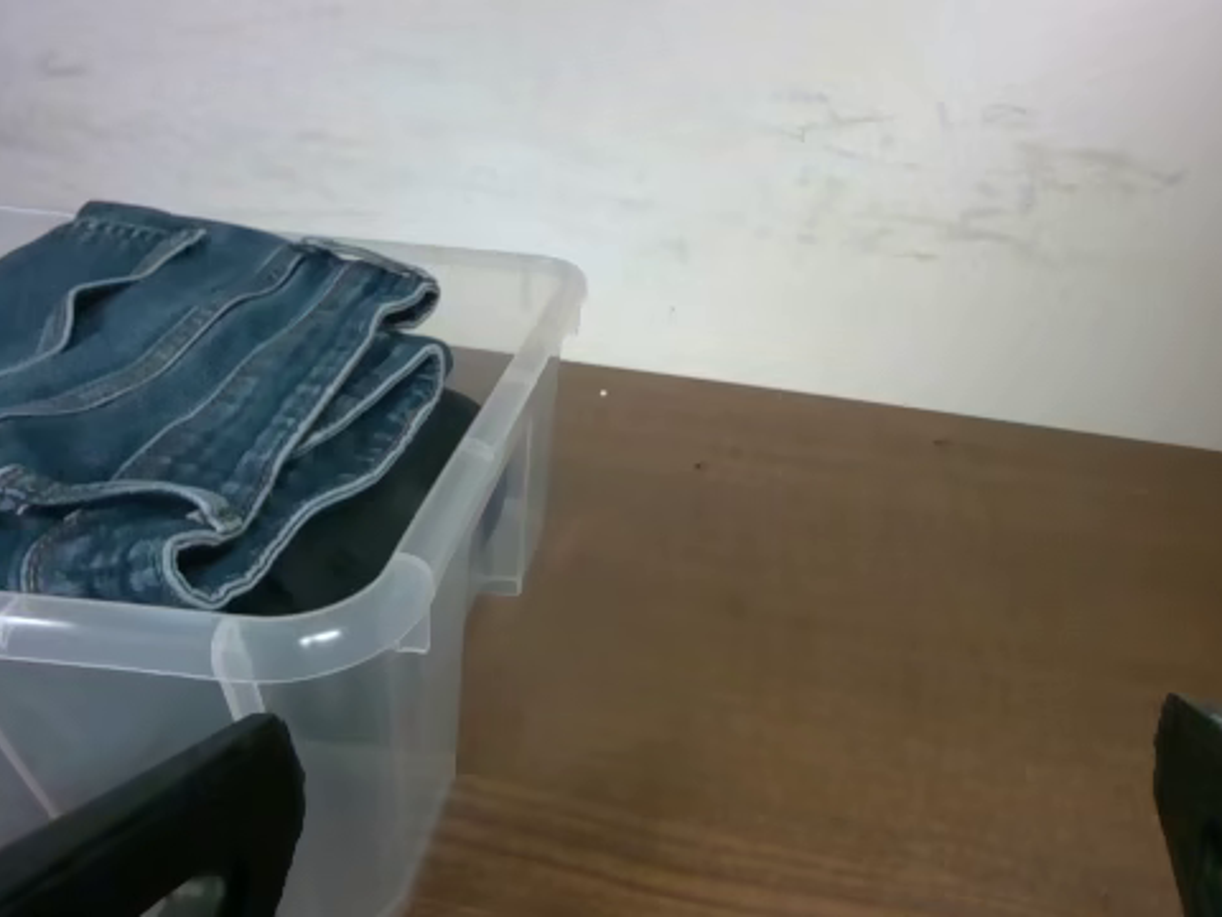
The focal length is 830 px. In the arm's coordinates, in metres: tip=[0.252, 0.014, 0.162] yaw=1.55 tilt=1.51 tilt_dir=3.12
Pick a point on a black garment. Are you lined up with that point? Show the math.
Black garment: at (334, 556)
Spot straight below the gripper: below the image
Error right in the image ≈ -0.104 m
Error up in the image ≈ 0.141 m
Image right, in the arm's axes = (cos(yaw), sin(yaw)) = (cos(1.55), sin(1.55)) = (0.021, 1.000)
Image up, in the arm's axes = (-sin(yaw), cos(yaw)) = (-1.000, 0.021)
Move = error right × image right + error up × image up = -0.104 × (0.021, 1.000) + 0.141 × (-1.000, 0.021) = (-0.143, -0.101) m
Target = tip + move = (0.252, 0.014) + (-0.143, -0.101) = (0.109, -0.087) m
Distance to move = √((-0.143)² + (-0.101)²) = 0.175 m
Lined up (within 0.02 m)? 0.175 ≥ 0.02, so no
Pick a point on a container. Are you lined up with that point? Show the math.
Container: at (52, 691)
Spot straight below the gripper: below the image
Error right in the image ≈ -0.137 m
Error up in the image ≈ 0.067 m
Image right, in the arm's axes = (cos(yaw), sin(yaw)) = (cos(1.55), sin(1.55)) = (0.021, 1.000)
Image up, in the arm's axes = (-sin(yaw), cos(yaw)) = (-1.000, 0.021)
Move = error right × image right + error up × image up = -0.137 × (0.021, 1.000) + 0.067 × (-1.000, 0.021) = (-0.070, -0.136) m
Target = tip + move = (0.252, 0.014) + (-0.070, -0.136) = (0.182, -0.122) m
Distance to move = √((-0.070)² + (-0.136)²) = 0.153 m
Lined up (within 0.02 m)? 0.153 ≥ 0.02, so no
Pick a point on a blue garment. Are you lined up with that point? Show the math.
Blue garment: at (120, 449)
Spot straight below the gripper: below the image
Error right in the image ≈ -0.167 m
Error up in the image ≈ 0.148 m
Image right, in the arm's axes = (cos(yaw), sin(yaw)) = (cos(1.55), sin(1.55)) = (0.021, 1.000)
Image up, in the arm's axes = (-sin(yaw), cos(yaw)) = (-1.000, 0.021)
Move = error right × image right + error up × image up = -0.167 × (0.021, 1.000) + 0.148 × (-1.000, 0.021) = (-0.152, -0.164) m
Target = tip + move = (0.252, 0.014) + (-0.152, -0.164) = (0.100, -0.150) m
Distance to move = √((-0.152)² + (-0.164)²) = 0.224 m
Lined up (within 0.02 m)? 0.224 ≥ 0.02, so no
